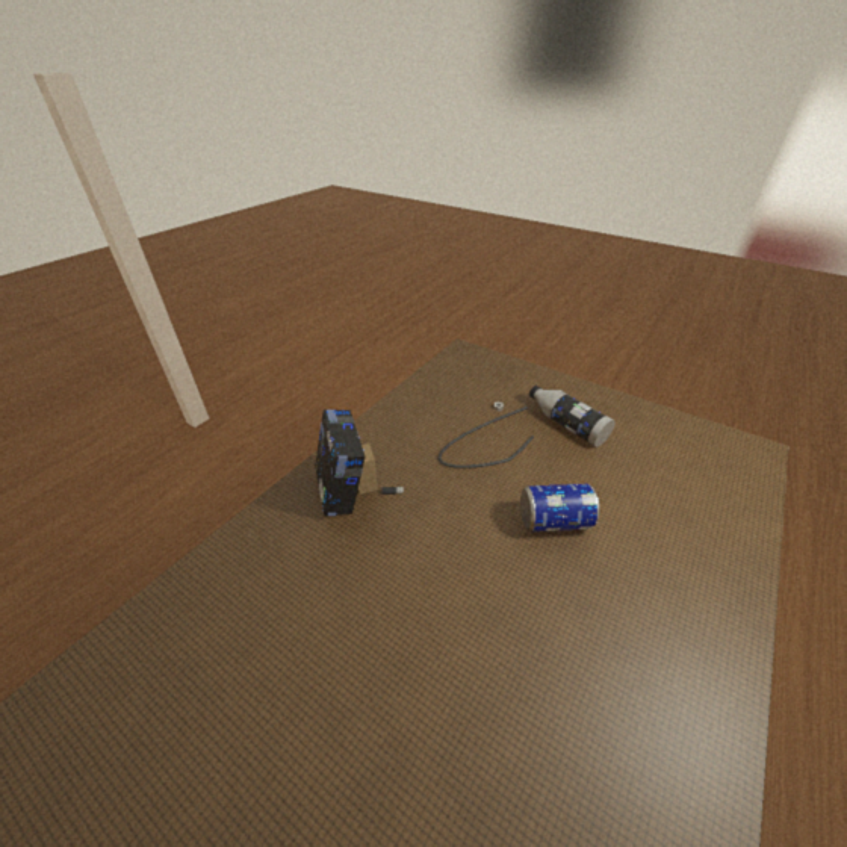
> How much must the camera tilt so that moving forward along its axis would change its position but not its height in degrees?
About 40°
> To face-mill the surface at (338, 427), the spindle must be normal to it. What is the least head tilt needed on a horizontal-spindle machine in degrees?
About 76°
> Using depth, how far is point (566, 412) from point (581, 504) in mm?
About 262 millimeters
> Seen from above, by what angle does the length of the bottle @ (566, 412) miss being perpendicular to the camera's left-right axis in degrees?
About 39°
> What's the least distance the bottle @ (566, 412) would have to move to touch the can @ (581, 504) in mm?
About 148 millimeters
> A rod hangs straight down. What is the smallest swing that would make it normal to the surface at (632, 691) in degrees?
About 0°
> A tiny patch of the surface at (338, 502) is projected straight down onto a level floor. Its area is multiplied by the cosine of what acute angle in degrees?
About 90°
